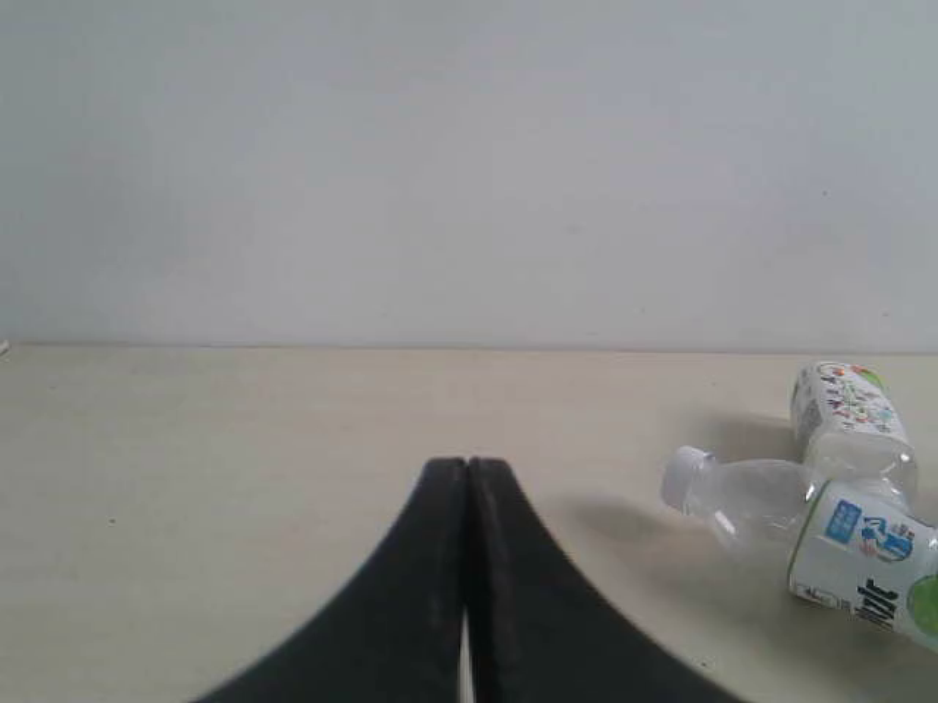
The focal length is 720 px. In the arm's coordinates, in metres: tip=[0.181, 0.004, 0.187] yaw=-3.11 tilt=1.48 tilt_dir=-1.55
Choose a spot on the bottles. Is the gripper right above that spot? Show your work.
Bottles: at (799, 519)
Where the gripper would land: below the picture
Error right in the picture ≈ 0.181 m
Error up in the picture ≈ 0.206 m
Picture right, in the arm's axes = (cos(yaw), sin(yaw)) = (cos(-3.11), sin(-3.11)) = (-1.000, -0.032)
Picture up, in the arm's axes = (-sin(yaw), cos(yaw)) = (0.032, -1.000)
Move = error right * picture right + error up * picture up = 0.181 * (-1.000, -0.032) + 0.206 * (0.032, -1.000) = (-0.174, -0.212) m
New position = tip + move = (0.181, 0.004) + (-0.174, -0.212) = (0.007, -0.208) m
Length of the move = sqrt((-0.174)^2 + (-0.212)^2) = 0.274 m
Lined up (within 0.02 m)? 0.274 >= 0.02, so no
